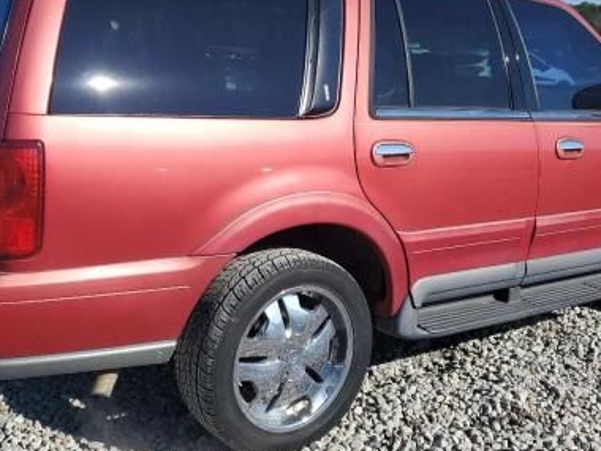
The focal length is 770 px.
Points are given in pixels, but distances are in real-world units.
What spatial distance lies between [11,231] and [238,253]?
0.79 meters

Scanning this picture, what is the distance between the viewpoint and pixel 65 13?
7.93ft

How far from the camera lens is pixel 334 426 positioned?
10.3 feet

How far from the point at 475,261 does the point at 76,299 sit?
5.95 ft

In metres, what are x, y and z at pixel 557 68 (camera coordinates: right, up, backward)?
(1.30, 0.79, -3.86)

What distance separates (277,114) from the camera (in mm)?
2797

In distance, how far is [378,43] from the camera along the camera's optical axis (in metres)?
3.12

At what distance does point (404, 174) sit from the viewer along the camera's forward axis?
10.2 feet

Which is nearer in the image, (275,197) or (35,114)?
(35,114)

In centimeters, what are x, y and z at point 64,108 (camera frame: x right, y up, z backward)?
(-73, 36, -237)

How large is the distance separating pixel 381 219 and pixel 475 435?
972 mm

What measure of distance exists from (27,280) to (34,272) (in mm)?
32

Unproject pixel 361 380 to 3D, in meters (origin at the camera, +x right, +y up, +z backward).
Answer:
(0.25, -0.63, -3.12)

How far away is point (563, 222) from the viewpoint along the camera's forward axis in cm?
377

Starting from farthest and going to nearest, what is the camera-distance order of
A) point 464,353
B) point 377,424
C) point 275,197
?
1. point 464,353
2. point 377,424
3. point 275,197

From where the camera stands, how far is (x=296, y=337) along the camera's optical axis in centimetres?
296

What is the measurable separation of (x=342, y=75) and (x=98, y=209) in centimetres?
110

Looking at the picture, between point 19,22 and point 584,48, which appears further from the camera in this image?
point 584,48

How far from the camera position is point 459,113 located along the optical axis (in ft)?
10.9

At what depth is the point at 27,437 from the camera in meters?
3.12

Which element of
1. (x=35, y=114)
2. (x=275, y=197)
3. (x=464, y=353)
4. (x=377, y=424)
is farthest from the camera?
(x=464, y=353)

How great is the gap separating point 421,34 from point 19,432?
2.36 metres

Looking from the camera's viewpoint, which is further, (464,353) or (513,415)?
(464,353)
